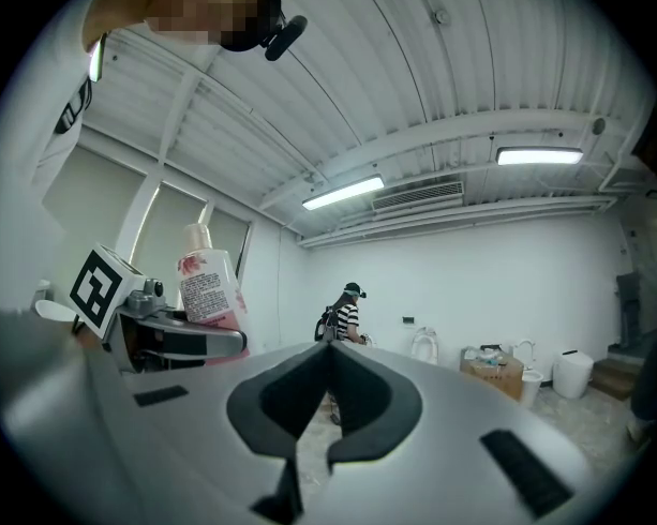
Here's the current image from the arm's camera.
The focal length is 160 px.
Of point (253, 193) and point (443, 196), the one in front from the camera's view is point (443, 196).
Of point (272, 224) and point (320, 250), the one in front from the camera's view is point (272, 224).
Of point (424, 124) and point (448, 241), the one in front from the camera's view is point (424, 124).
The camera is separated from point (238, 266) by 2.72 metres.
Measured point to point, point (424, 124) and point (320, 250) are 3.14 metres apart.
